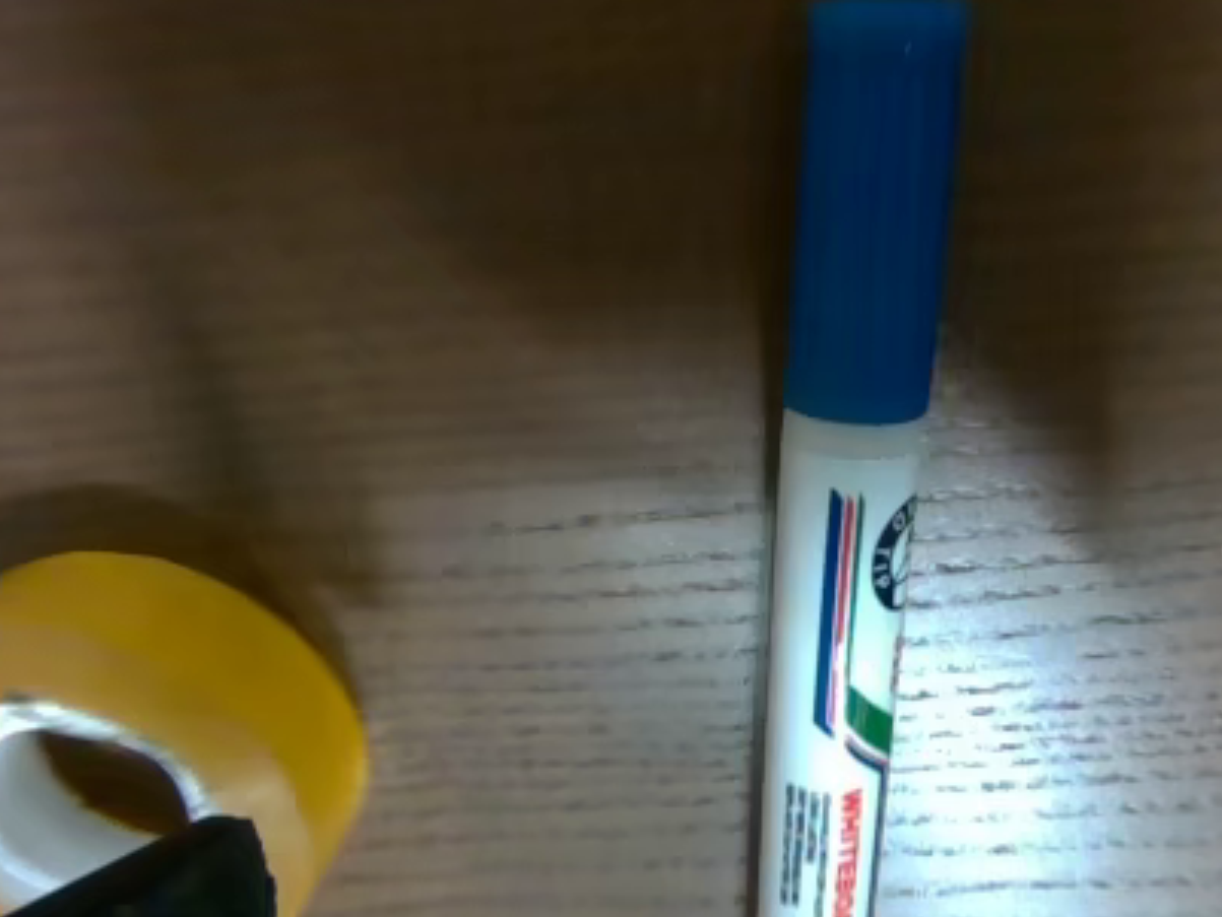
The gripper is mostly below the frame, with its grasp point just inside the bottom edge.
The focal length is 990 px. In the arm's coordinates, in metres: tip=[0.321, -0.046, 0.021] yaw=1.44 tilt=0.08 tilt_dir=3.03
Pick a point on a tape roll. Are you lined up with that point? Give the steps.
Tape roll: at (102, 653)
Where the gripper would land: (736, 694)
Gap right in the picture ≈ -0.069 m
Gap up in the picture ≈ 0.014 m
Picture right, in the arm's axes = (cos(yaw), sin(yaw)) = (cos(1.44), sin(1.44)) = (0.130, 0.991)
Picture up, in the arm's axes = (-sin(yaw), cos(yaw)) = (-0.991, 0.130)
Move = gap right × picture right + gap up × picture up = -0.069 × (0.130, 0.991) + 0.014 × (-0.991, 0.130) = (-0.023, -0.067) m
Target = tip + move = (0.321, -0.046) + (-0.023, -0.067) = (0.298, -0.113) m
Distance to move = √((-0.023)² + (-0.067)²) = 0.071 m
Lined up (within 0.02 m)? 0.071 ≥ 0.02, so no
